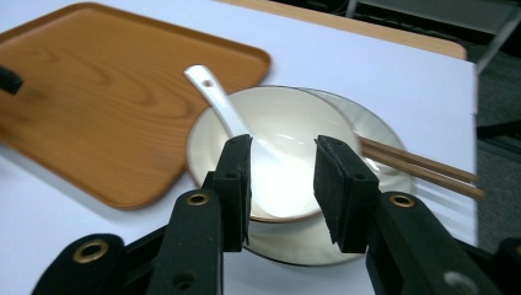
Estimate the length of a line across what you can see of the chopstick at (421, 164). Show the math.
True size ≈ 1.8 cm
Endpoints: (417, 176), (424, 157)
Size in the image = √((424 − 417)² + (176 − 157)²) = 20 px
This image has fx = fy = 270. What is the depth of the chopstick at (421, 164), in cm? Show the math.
Depth = focal length × true size / size in the image = 270 × 1.8 / 20 = 24.3 cm
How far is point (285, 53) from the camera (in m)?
0.38
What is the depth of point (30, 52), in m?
0.36
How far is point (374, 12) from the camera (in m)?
1.70
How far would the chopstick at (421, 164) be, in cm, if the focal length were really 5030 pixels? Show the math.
Depth = focal length × true size / size in the image = 5030 × 1.8 / 20 = 452.7 cm
